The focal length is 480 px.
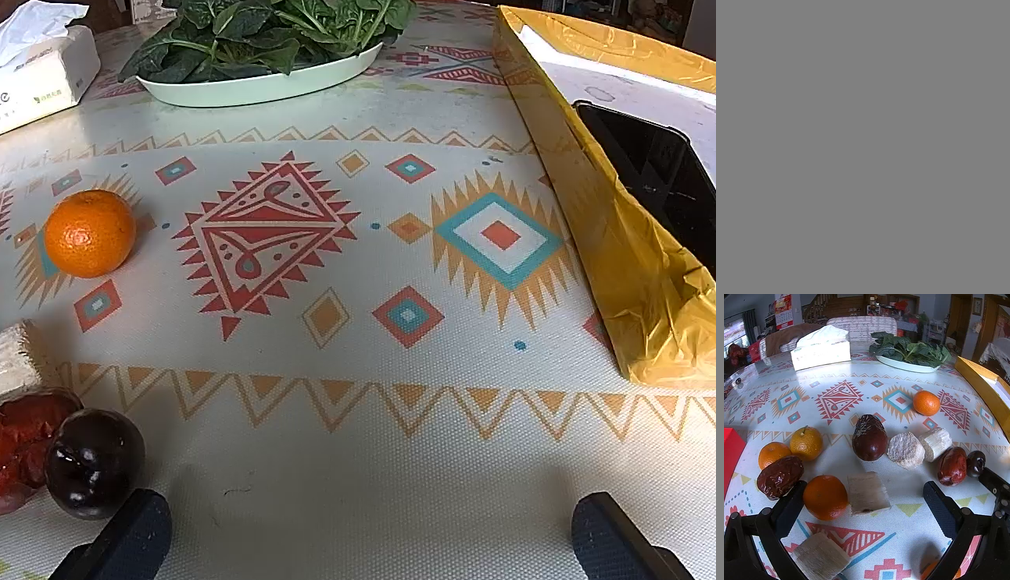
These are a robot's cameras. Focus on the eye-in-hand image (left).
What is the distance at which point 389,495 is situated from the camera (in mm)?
112

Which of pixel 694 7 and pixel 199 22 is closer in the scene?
pixel 199 22

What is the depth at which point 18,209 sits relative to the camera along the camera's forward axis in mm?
215

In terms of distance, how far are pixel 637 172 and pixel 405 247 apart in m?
0.119

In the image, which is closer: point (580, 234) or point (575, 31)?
point (580, 234)

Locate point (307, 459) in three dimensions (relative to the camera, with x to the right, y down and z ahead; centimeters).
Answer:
(-1.3, 4.4, 11.9)

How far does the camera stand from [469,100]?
27.1 centimetres

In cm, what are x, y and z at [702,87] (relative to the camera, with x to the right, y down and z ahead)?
(29.4, -19.1, 31.4)

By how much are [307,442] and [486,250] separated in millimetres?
97

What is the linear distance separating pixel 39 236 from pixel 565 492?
0.790 ft

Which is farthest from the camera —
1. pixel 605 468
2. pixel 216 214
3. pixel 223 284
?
pixel 216 214

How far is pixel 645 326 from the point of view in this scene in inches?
4.68

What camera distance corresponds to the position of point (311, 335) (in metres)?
0.148

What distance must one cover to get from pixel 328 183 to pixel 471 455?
0.438 feet

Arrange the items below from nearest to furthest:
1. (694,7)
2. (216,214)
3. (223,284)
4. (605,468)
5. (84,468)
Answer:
(84,468)
(605,468)
(223,284)
(216,214)
(694,7)

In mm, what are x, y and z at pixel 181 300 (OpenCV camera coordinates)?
(-62, 2, 161)

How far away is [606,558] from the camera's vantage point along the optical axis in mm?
80

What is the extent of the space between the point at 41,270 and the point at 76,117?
7.16 inches

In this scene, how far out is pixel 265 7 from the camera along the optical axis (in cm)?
23.4

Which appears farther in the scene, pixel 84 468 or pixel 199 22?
pixel 199 22

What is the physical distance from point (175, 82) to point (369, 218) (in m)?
0.177

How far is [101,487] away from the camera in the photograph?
0.092 metres

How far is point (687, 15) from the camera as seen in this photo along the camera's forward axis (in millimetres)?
2053
